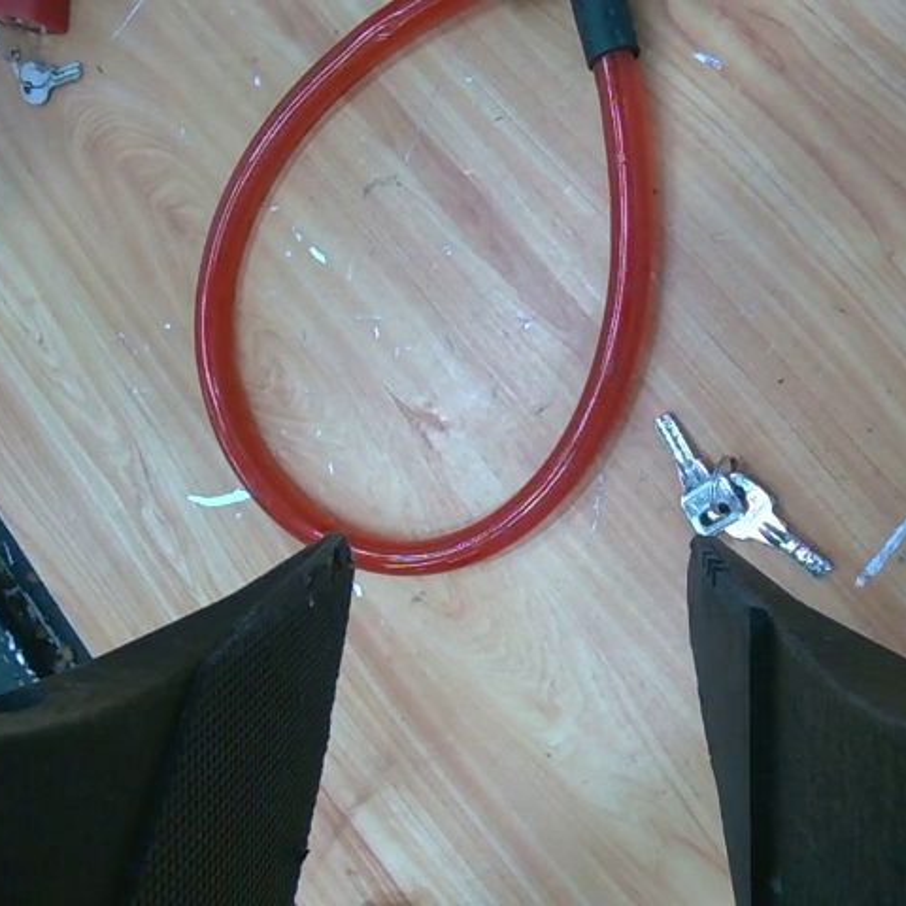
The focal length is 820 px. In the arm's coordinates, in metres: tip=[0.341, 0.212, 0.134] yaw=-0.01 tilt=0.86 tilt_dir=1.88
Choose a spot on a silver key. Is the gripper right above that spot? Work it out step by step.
Silver key: pixel (710, 499)
Where the gripper would land: (666, 487)
Error right in the image ≈ 0.016 m
Error up in the image ≈ -0.003 m
Image right, in the arm's axes = (cos(yaw), sin(yaw)) = (cos(-0.01), sin(-0.01)) = (1.000, -0.010)
Image up, in the arm's axes = (-sin(yaw), cos(yaw)) = (0.010, 1.000)
Move = error right · image right + error up · image up = 0.016 · (1.000, -0.010) + (-0.003) · (0.010, 1.000) = (0.016, -0.003) m
Goal = tip + move = (0.341, 0.212) + (0.016, -0.003) = (0.357, 0.209) m
Distance to move = √(0.016² + (-0.003)²) = 0.016 m
Lined up (within 0.02 m)? 0.016 < 0.02, so yes
